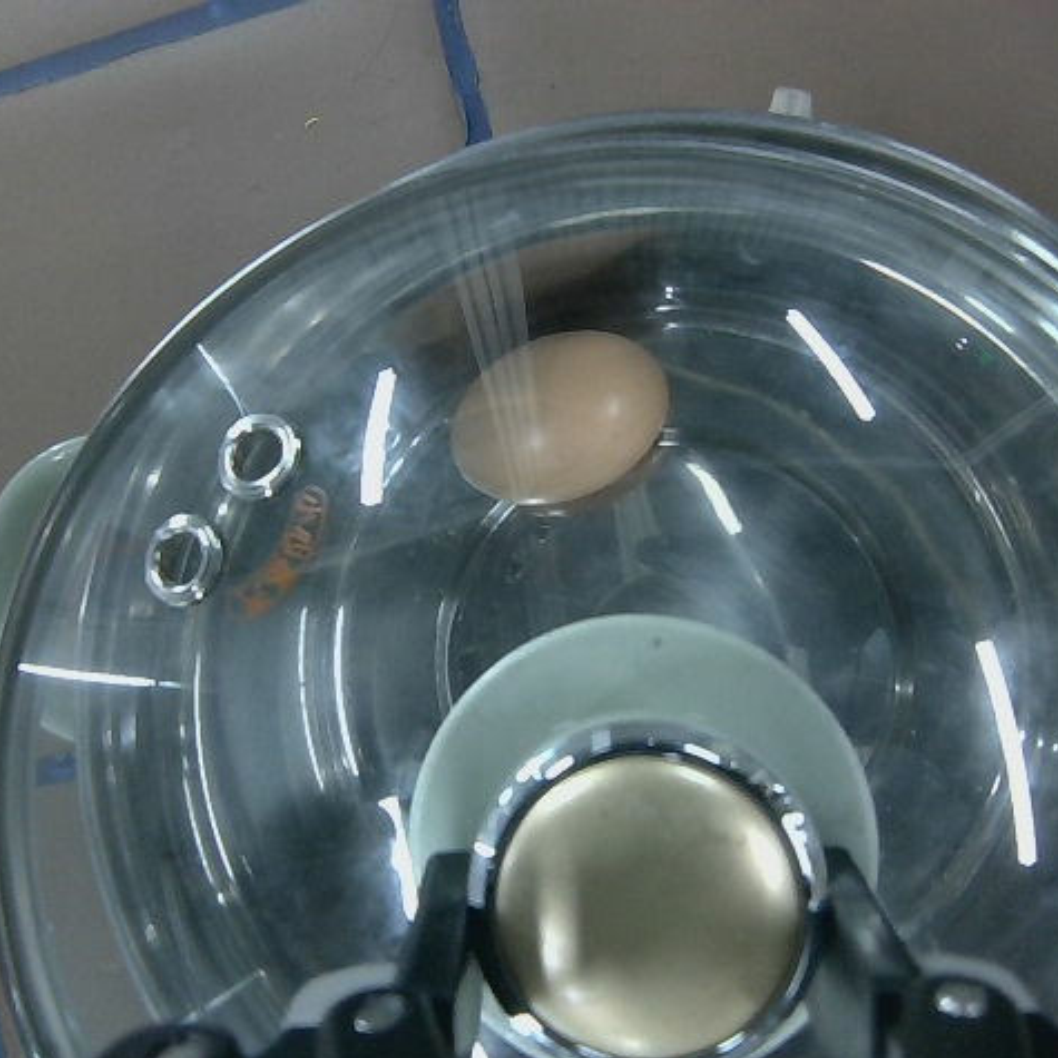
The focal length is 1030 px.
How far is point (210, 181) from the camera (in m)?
0.35
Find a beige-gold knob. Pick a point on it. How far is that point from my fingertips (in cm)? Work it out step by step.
Where the fingertips would meet: pixel (636, 915), depth ≈ 16.0 cm
Beige-gold knob: pixel (649, 898), depth ≈ 13.6 cm
Ahead = object depth - fingertip depth = 13.6 - 16.0 = -2.4 cm
Right of the fingertips ≈ 0.0 cm
Down from the fingertips ≈ -1.1 cm
Distance = √(ahead² + right² + down²) = √((-2.4)² + 0.0² + (-1.1)²) = 2.6 cm
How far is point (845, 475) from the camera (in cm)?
26.9
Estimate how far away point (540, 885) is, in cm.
13.8
